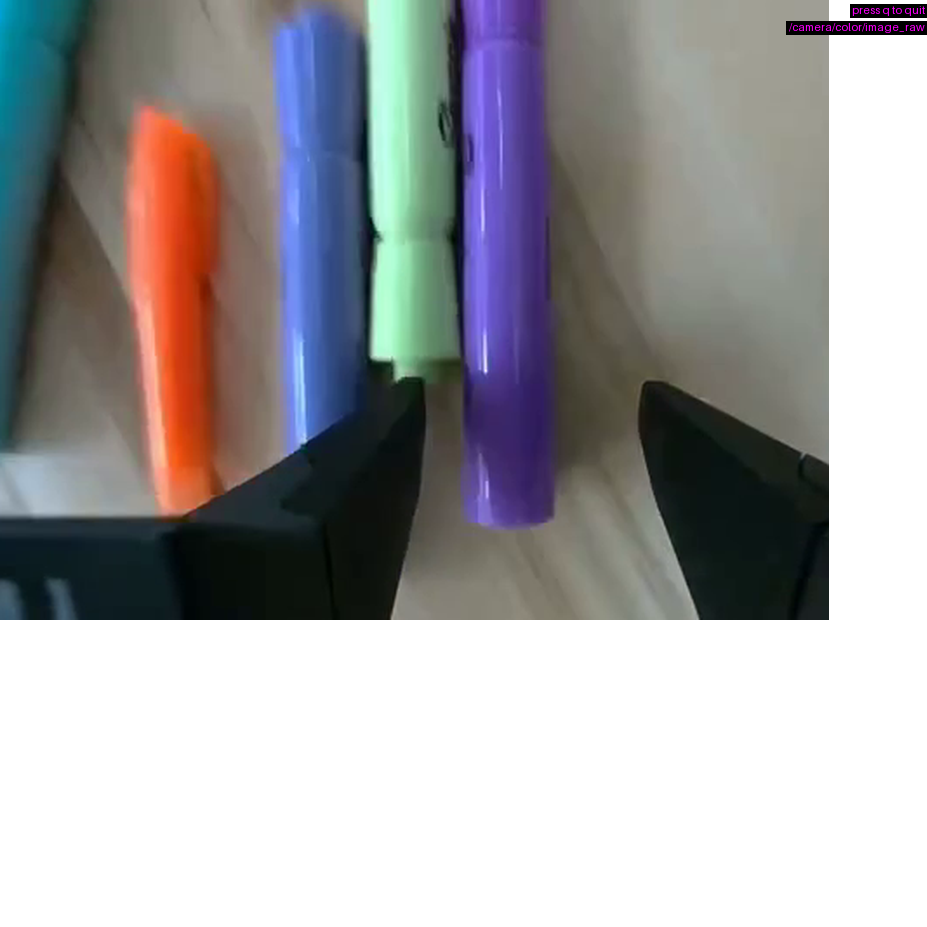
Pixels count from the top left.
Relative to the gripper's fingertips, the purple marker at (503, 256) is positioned eight millimetres left, twenty-nine millimetres up and seven millimetres forward.
